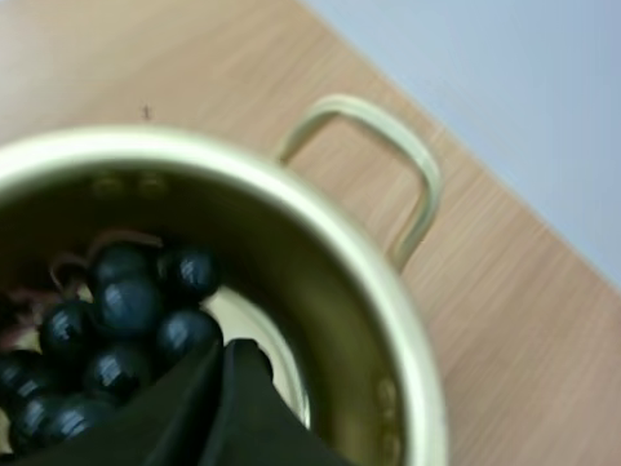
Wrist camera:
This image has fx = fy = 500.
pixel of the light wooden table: (539, 363)
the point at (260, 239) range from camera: 165 mm.
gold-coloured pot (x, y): (152, 140)
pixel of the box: No box in this image.
